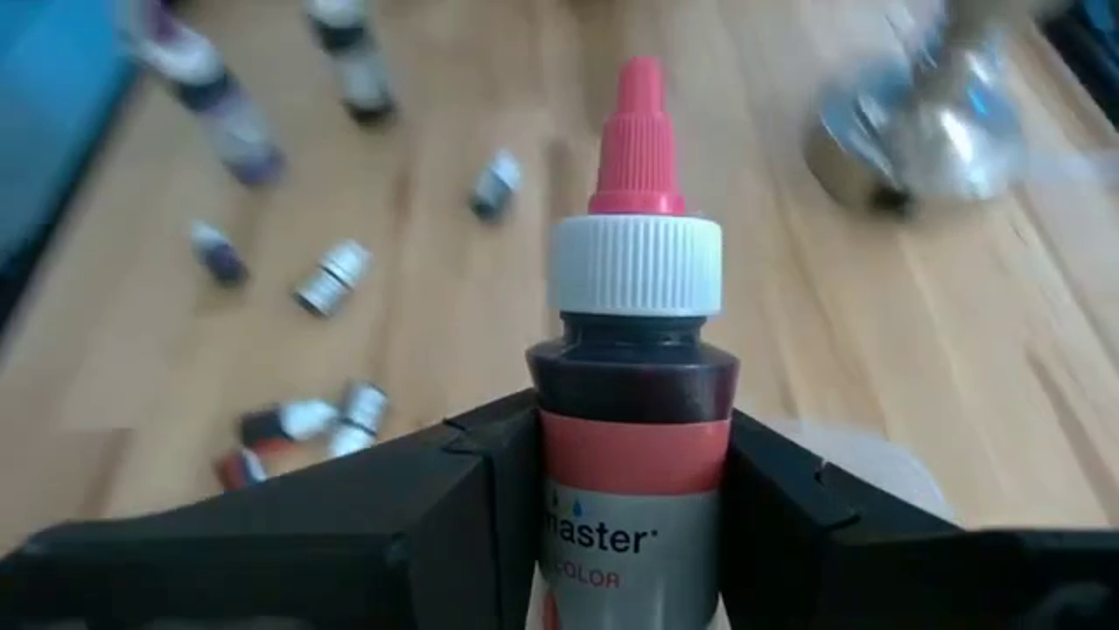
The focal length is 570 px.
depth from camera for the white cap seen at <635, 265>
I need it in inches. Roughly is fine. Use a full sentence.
The white cap seen at <635, 265> has a depth from the camera of 3 in.
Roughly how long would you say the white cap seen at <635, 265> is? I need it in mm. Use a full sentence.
In the real world, the longest dimension of the white cap seen at <635, 265> is about 27 mm.
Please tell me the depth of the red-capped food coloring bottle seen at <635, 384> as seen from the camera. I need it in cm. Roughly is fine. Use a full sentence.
From the lens, the red-capped food coloring bottle seen at <635, 384> is about 8 cm away.
